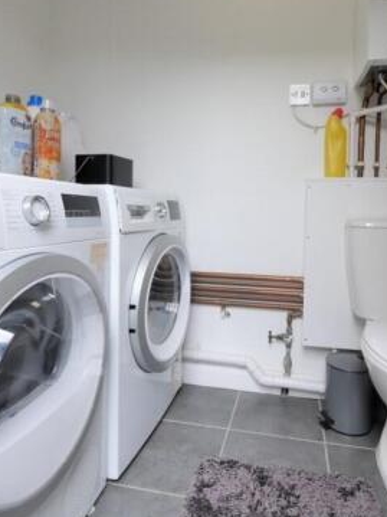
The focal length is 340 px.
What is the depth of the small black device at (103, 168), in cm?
127.9
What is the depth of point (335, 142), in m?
1.316
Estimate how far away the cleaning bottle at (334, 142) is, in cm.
134.8
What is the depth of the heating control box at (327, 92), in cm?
140.4
